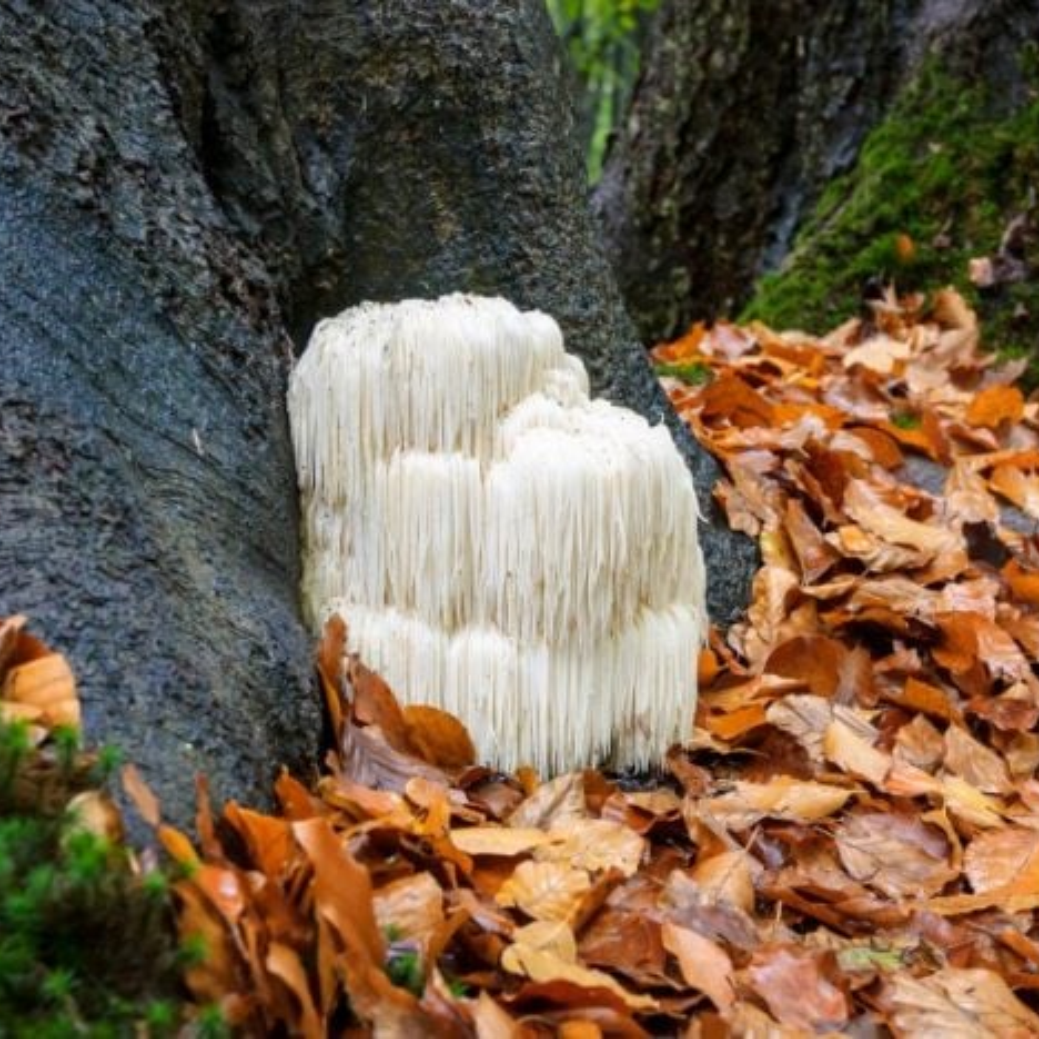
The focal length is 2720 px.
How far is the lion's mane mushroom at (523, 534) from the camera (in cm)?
150.7
